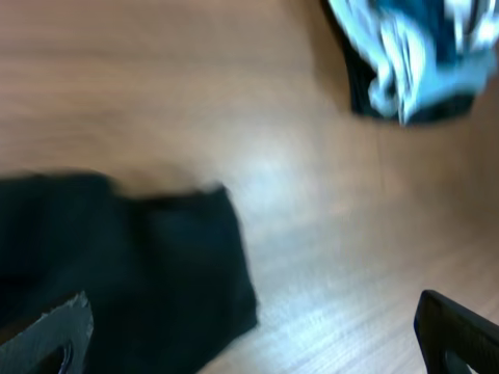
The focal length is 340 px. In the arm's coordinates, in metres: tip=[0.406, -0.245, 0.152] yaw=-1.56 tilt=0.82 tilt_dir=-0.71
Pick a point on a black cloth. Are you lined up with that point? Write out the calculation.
Black cloth: pixel (37, 238)
Going straight down, the gripper lands at: (124, 263)
Error right in the image ≈ -0.047 m
Error up in the image ≈ 0.017 m
Image right, in the arm's axes = (cos(yaw), sin(yaw)) = (cos(-1.56), sin(-1.56)) = (0.011, -1.000)
Image up, in the arm's axes = (-sin(yaw), cos(yaw)) = (1.000, 0.011)
Move = error right × image right + error up × image up = -0.047 × (0.011, -1.000) + 0.017 × (1.000, 0.011) = (0.016, 0.047) m
Target = tip + move = (0.406, -0.245) + (0.016, 0.047) = (0.422, -0.198) m
Distance to move = √(0.016² + 0.047²) = 0.050 m
Lined up (within 0.02 m)? 0.050 ≥ 0.02, so no
